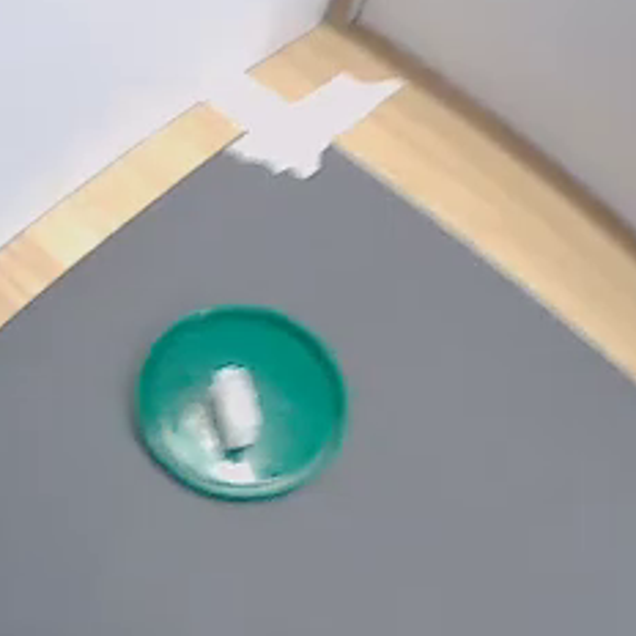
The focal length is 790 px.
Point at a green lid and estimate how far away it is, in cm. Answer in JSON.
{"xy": [291, 368], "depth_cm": 32.9}
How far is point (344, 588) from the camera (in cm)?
28.4
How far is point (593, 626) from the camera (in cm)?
29.0
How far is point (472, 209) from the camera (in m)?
0.409
